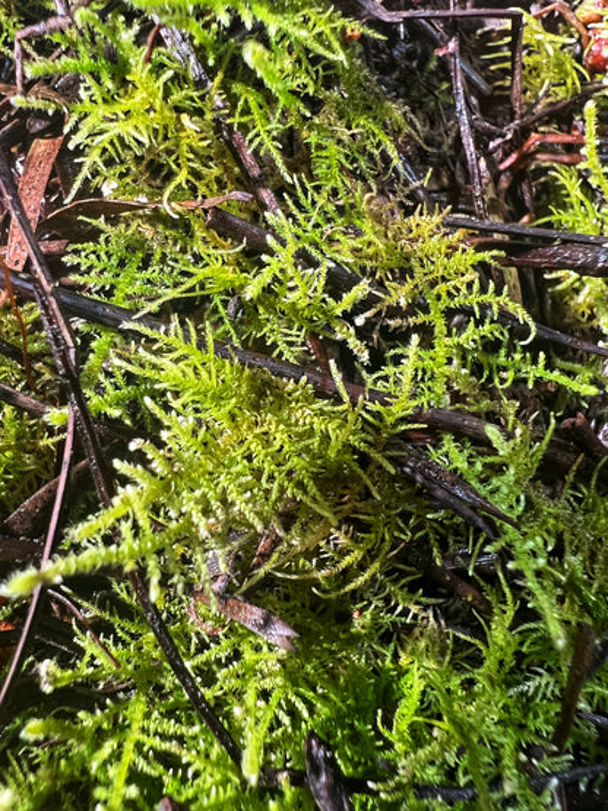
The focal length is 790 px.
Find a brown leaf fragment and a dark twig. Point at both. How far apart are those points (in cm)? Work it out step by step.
Brown leaf fragment: at (31, 195), depth ≈ 10.6 cm
Dark twig: at (222, 113), depth ≈ 10.1 cm
Difference across the image ≈ 2.8 cm
Depth difference = 10.6 - 10.1 = 0.5 cm
Total distance = sqrt(difference across the image^2 + depth difference^2) = sqrt(2.8^2 + 0.5^2) = 2.8 cm
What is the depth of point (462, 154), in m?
0.12
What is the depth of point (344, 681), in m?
0.09
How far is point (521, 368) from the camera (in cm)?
10.2
